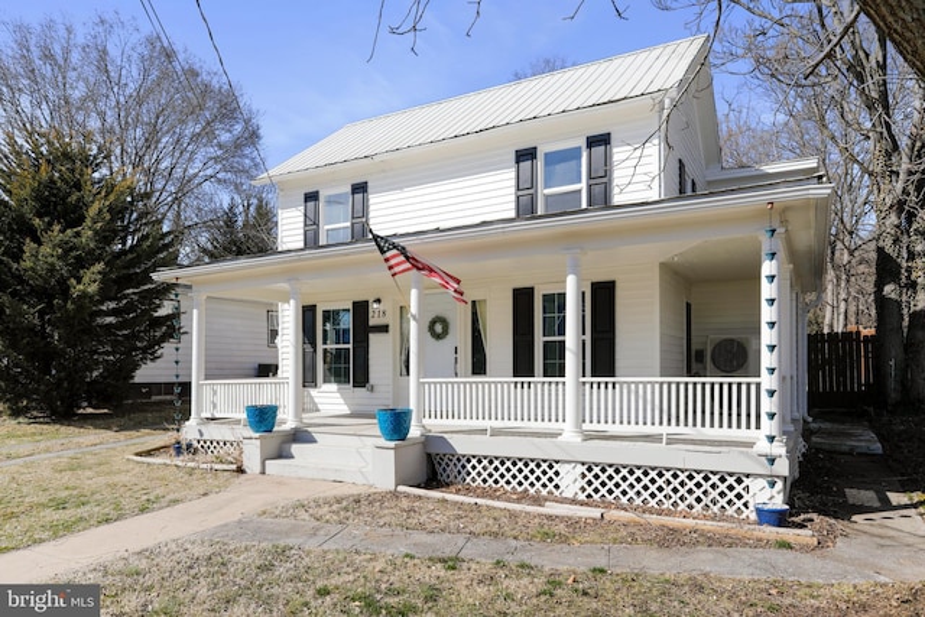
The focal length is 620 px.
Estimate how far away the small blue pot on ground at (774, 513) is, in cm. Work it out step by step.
Opposite edges: (755, 513), (789, 513)
True size ≈ 34.1 cm
Size in pixels = 789 − 755 = 34 px
Distance = focal length × true size ÷ size in pixels = 620 × 34.1 ÷ 34 = 621.8 cm
